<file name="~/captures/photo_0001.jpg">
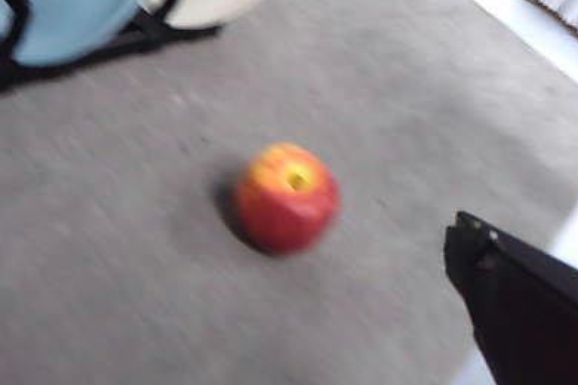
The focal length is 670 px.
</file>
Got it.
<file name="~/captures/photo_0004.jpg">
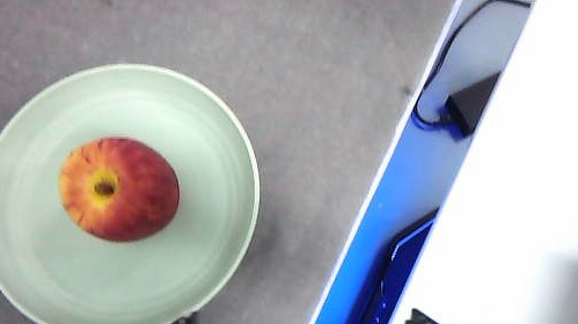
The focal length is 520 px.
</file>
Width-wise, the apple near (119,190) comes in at 3.0 inches.
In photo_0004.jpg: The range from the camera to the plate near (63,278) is 14.9 inches.
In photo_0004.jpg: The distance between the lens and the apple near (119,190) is 12.9 inches.
